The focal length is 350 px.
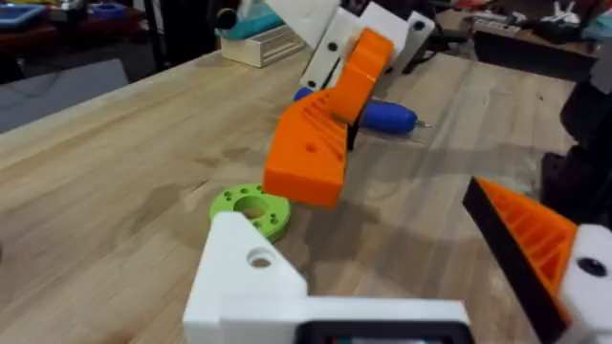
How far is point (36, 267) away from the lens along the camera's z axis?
33.3 centimetres

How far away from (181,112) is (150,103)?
66 millimetres

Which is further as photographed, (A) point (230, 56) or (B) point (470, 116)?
(A) point (230, 56)

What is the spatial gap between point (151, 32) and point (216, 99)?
8.126 feet

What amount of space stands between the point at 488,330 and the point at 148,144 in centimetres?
47.3

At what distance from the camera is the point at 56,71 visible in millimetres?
1339

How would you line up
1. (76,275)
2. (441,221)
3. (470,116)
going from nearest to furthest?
(76,275), (441,221), (470,116)

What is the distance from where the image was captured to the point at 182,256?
0.35m

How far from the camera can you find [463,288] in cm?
33.9

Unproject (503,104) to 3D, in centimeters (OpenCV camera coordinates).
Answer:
(39.0, -13.8, 67.9)

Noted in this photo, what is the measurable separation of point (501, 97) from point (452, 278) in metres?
0.51

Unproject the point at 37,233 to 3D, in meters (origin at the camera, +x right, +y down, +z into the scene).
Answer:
(-0.280, 0.061, 0.367)

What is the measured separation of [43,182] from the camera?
0.43 metres

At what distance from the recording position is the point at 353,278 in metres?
0.34

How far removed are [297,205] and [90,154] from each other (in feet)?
0.99

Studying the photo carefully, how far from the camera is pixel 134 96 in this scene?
2.048 feet

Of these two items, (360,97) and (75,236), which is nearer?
(360,97)

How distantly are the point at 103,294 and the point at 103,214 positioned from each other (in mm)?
111

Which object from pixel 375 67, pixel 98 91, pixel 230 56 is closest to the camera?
pixel 375 67

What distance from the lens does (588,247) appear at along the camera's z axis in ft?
0.37

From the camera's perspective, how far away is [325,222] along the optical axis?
1.315 ft

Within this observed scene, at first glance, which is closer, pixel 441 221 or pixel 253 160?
pixel 441 221

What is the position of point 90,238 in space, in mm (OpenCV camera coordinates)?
(-223, 66, 364)
